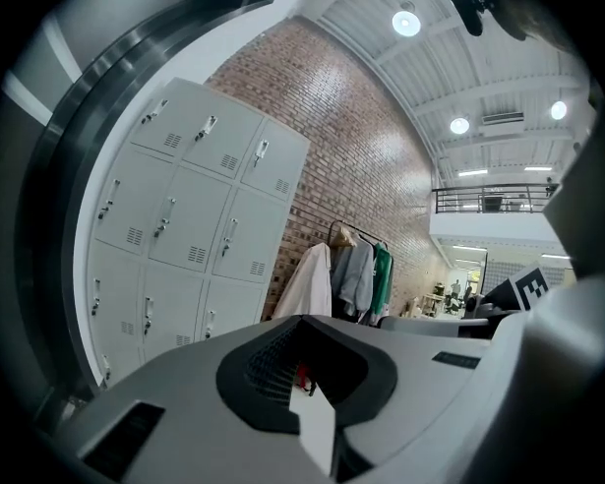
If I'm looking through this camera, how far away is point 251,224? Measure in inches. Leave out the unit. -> 27.0
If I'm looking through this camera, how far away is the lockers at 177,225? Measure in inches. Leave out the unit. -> 20.2
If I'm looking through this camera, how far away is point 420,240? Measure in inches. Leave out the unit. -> 127.3
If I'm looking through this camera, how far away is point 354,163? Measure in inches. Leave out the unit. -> 65.4
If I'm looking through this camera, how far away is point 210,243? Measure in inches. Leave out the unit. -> 23.3
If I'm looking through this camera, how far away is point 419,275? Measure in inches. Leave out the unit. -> 134.8
